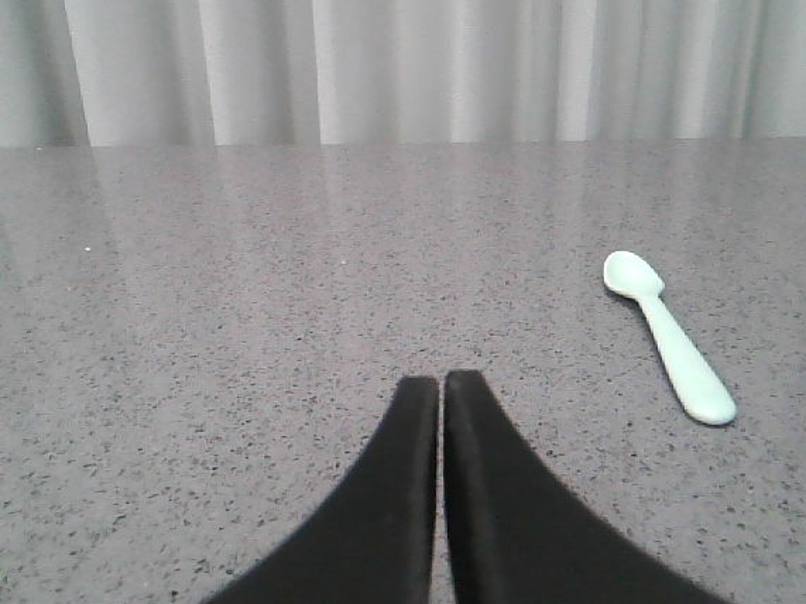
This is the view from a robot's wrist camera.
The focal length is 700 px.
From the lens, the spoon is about 31.0 cm away.
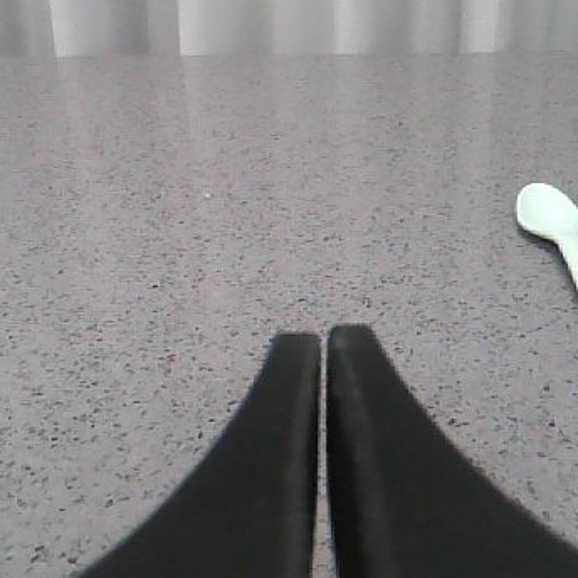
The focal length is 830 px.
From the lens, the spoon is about 41.5 cm away.
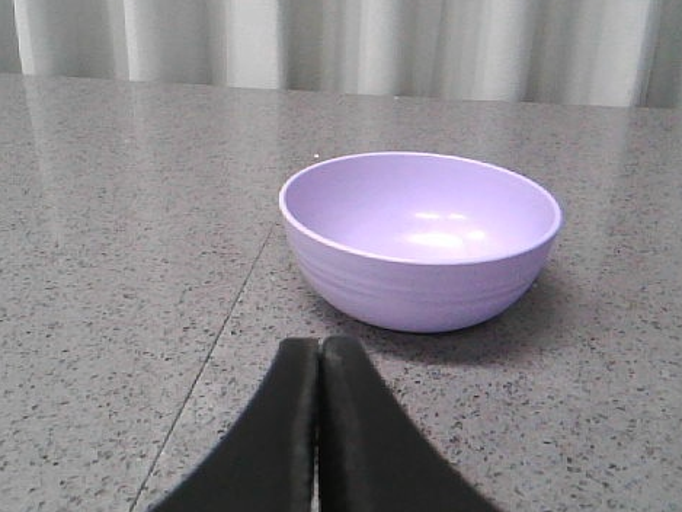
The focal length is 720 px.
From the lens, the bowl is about 39.9 cm away.
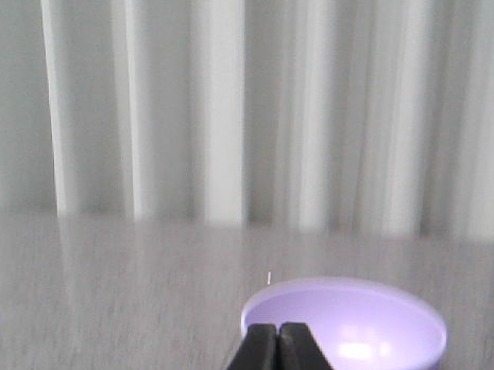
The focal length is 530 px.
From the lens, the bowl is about 38.8 cm away.
